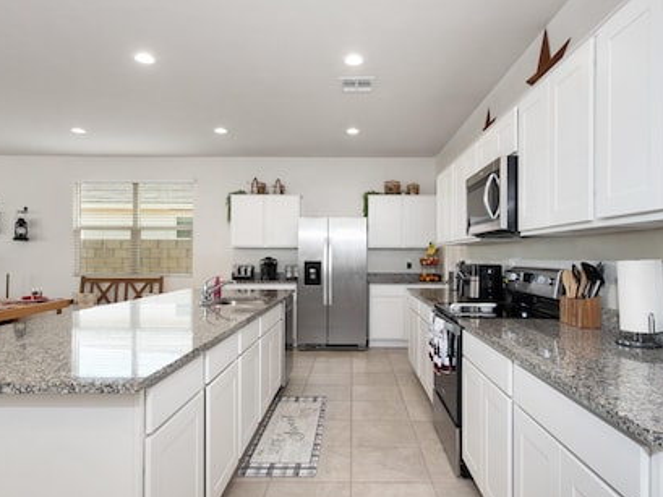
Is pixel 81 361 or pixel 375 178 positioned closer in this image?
pixel 81 361

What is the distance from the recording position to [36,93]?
4.01 metres

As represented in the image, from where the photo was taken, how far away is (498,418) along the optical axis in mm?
1647

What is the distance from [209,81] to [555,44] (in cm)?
262

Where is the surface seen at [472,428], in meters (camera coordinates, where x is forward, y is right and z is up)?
(2.00, 0.68, -0.87)

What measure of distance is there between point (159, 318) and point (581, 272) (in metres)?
2.15

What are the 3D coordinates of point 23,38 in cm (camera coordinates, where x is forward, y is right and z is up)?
(302, -210, 143)

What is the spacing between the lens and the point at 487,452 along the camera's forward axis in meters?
1.77

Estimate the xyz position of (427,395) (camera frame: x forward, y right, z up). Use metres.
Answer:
(3.43, 0.79, -1.23)

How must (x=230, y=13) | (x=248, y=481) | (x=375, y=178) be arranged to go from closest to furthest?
(x=248, y=481) < (x=230, y=13) < (x=375, y=178)

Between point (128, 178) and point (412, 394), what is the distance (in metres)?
5.09

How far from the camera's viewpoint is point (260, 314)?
2645 mm

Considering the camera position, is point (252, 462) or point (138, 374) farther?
point (252, 462)

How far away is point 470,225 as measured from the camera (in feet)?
10.0

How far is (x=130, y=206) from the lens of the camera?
634cm

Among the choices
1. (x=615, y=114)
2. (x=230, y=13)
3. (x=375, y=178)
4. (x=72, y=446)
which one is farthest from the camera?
(x=375, y=178)

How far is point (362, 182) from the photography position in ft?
20.3

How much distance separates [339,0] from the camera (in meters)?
2.52

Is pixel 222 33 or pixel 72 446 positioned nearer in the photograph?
pixel 72 446

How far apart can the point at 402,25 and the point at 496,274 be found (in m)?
1.80

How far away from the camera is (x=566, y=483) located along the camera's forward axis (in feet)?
3.64

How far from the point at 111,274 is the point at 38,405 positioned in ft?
18.6

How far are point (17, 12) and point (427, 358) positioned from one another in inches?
141
